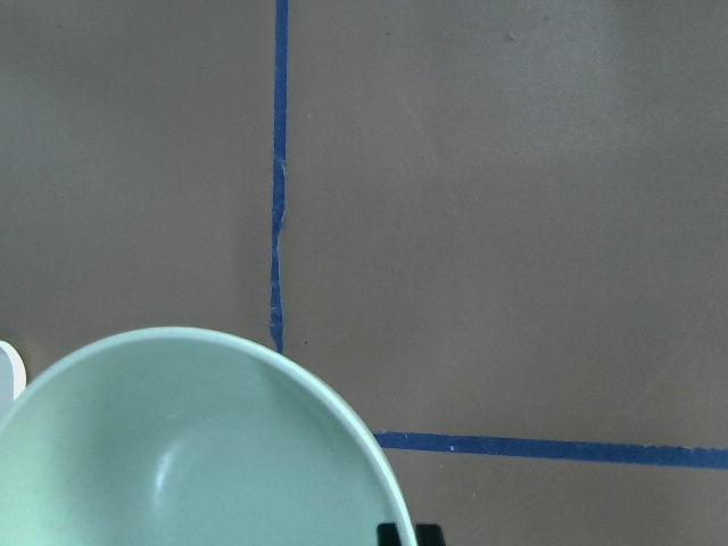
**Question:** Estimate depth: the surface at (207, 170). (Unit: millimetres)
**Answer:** 377

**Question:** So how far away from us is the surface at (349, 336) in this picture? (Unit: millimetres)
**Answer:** 328

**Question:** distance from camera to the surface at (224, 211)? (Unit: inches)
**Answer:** 14.5

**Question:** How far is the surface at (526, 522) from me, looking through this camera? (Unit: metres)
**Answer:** 0.284

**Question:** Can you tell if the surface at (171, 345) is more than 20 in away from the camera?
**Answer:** No

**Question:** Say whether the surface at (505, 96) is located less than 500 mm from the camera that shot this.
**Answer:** Yes

